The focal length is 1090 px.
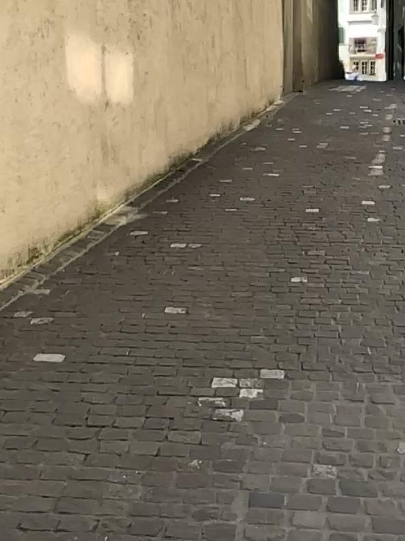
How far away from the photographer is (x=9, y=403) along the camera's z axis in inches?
157

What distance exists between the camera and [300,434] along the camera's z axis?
373 centimetres

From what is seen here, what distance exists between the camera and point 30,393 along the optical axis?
409 centimetres

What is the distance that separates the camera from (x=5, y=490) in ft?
10.8

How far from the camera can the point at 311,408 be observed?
3.96 m

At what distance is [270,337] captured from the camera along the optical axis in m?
4.79

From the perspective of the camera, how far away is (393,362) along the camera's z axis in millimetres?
4437
